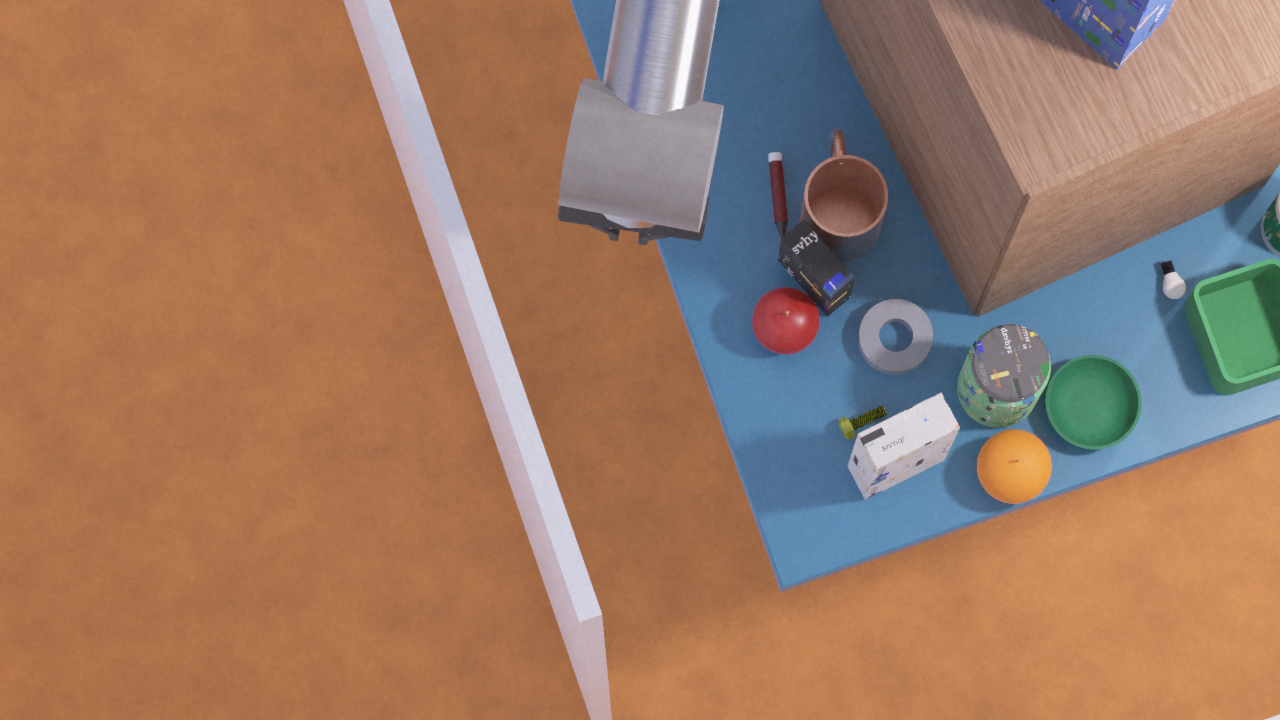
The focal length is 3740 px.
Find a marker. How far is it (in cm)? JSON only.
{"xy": [778, 191], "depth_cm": 353.8}
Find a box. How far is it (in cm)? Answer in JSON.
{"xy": [815, 268], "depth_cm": 344.1}
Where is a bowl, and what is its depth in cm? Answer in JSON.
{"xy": [1093, 402], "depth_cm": 350.8}
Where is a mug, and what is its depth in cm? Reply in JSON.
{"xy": [845, 202], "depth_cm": 354.5}
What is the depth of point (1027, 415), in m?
3.50
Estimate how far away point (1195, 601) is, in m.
4.14
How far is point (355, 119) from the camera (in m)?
4.24
